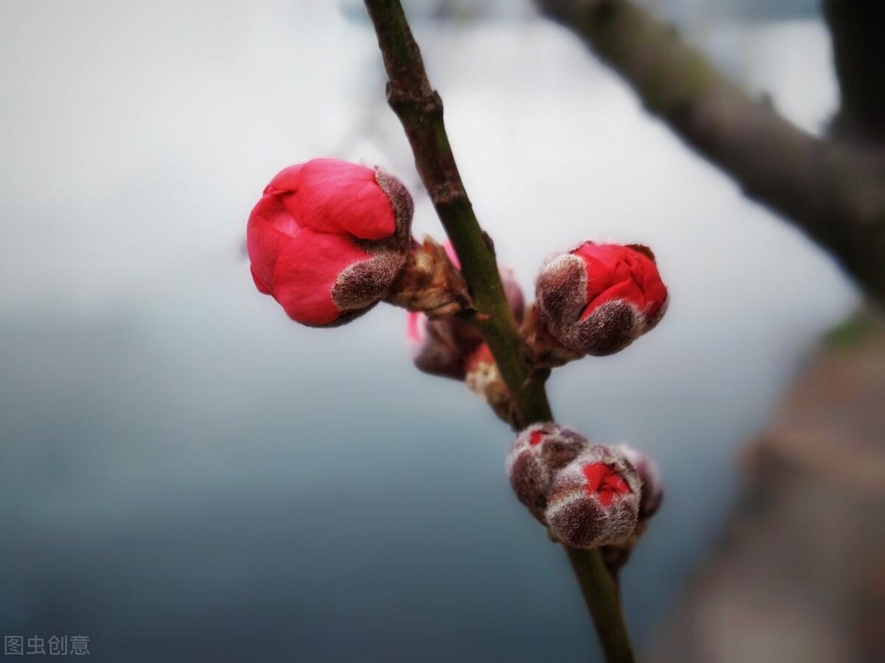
- Tell me the distance from the viewpoint to the pink flower bud at (329,240). A rough figure will do. Reply in plain English.
- It's about 7 cm away.
- camera to the red petal at (335,198) distance pls
A rough figure will do. Reply in plain English.
- The red petal at (335,198) sits about 7 cm away.
- Tell me how far into the scene the bud cluster sits, measured from the camera. A rough figure will do. Reply in plain English.
- About 7 cm.
- Find the depth of the point at (427,113). A rough figure will do. Reply in plain English.
- Maybe 7 cm.
- Give me the range from the camera to the point at (363,186). A rough figure will do. Reply in plain English.
- That's 7 cm.
- What's the distance to the point at (324,175) from the camera position? A rough figure will do. Reply in plain English.
- Its depth is about 7 cm.
